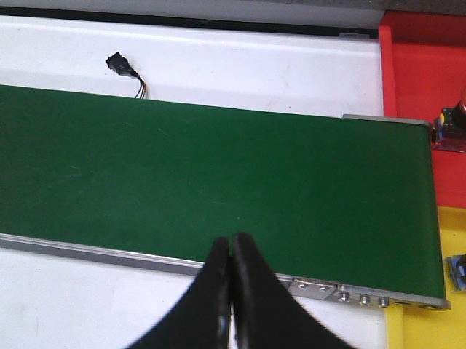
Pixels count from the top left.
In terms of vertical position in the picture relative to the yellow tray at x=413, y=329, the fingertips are further up.
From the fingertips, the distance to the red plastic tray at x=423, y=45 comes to 45.0 cm.
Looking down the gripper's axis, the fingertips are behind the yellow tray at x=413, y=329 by 14.7 cm.
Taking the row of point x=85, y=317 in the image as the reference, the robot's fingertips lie above it.
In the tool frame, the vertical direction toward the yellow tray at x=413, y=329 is down.
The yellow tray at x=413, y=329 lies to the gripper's right.
